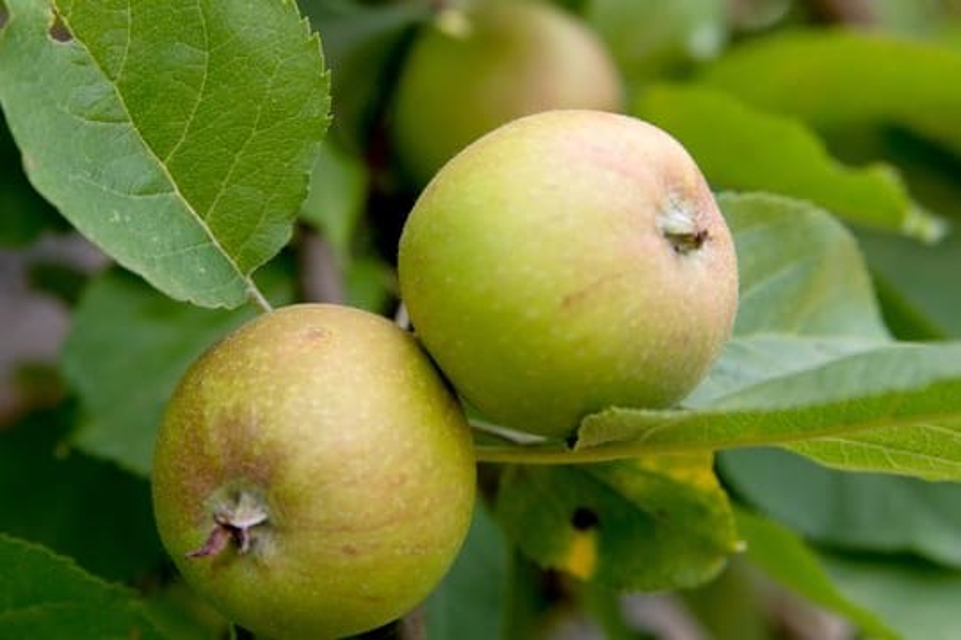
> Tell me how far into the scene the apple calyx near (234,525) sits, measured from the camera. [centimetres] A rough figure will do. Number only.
31
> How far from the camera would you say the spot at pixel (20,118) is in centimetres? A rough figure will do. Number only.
32
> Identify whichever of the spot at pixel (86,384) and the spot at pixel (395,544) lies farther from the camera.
spot at pixel (86,384)
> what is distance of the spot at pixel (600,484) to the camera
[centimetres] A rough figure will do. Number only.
38
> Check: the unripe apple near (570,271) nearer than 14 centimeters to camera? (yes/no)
no
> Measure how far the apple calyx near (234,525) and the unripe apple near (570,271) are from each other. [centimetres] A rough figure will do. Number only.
6
